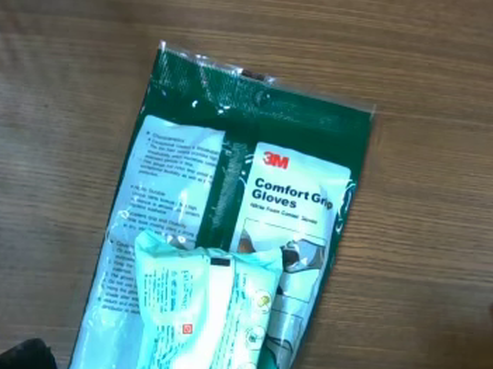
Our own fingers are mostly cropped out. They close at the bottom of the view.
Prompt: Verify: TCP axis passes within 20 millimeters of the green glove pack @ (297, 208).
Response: No

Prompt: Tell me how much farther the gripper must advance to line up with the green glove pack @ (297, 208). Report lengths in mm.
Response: 170 millimeters

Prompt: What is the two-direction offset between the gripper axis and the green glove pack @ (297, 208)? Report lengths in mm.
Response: Right by 2 millimeters / down by 49 millimeters

